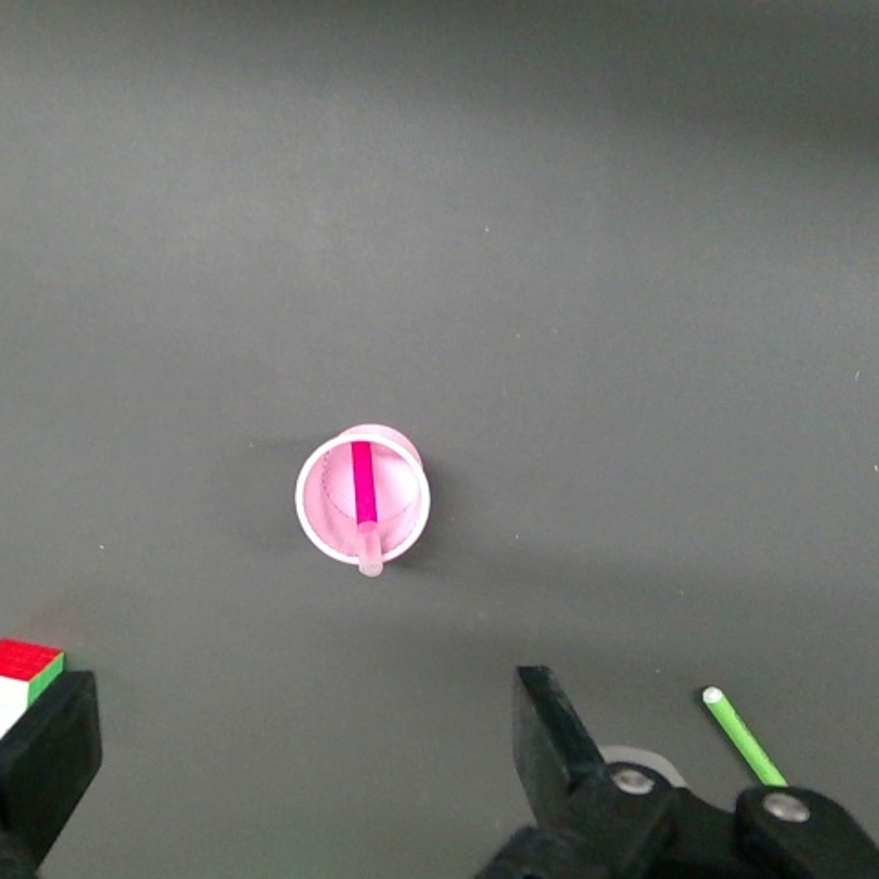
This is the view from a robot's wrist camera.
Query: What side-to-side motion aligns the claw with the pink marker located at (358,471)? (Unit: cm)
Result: Right 1.3 cm
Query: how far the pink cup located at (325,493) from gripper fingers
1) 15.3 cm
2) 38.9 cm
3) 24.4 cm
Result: 2)
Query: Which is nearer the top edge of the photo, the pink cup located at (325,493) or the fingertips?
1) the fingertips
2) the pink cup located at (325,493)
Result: 2)
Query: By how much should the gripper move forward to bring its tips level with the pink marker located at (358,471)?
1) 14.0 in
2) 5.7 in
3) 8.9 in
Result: 1)
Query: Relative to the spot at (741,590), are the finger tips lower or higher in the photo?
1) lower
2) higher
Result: 1)
